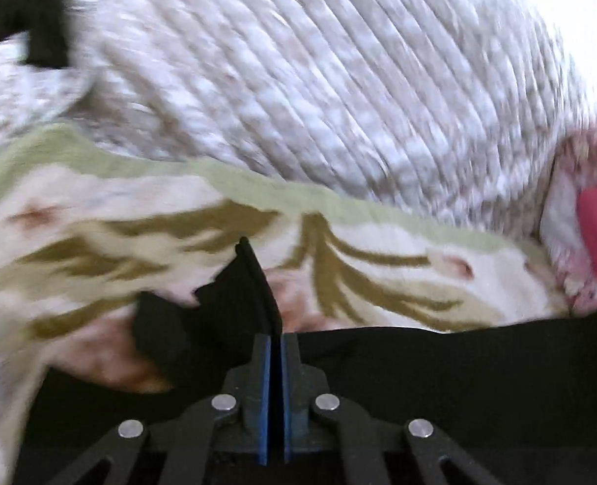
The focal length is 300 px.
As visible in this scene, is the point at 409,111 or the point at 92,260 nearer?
the point at 92,260

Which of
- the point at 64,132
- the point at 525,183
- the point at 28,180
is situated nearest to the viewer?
the point at 28,180

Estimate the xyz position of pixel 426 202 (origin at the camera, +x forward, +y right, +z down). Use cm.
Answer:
(46.3, 21.2, -6.7)

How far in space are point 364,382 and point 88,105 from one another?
0.472 m

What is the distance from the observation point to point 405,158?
1.339ft

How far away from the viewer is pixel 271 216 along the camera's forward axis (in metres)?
0.335

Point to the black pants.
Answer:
(450, 367)

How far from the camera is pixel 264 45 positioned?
1.118ft

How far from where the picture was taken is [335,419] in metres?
0.070

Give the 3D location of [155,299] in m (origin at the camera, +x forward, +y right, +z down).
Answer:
(0.203, -0.106, 0.042)

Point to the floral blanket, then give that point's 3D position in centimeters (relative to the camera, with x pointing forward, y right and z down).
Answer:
[106, 240], at (21.0, -15.6, -0.4)

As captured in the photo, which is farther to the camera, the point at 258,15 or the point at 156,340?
the point at 258,15

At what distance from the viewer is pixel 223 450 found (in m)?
0.060

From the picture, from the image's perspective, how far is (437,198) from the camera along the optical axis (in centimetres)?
46.0

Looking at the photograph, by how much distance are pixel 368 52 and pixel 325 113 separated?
0.117m

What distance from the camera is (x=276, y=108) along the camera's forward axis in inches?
14.65

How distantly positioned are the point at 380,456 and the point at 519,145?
573 mm

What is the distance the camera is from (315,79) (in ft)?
1.212

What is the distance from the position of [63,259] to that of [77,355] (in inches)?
2.99
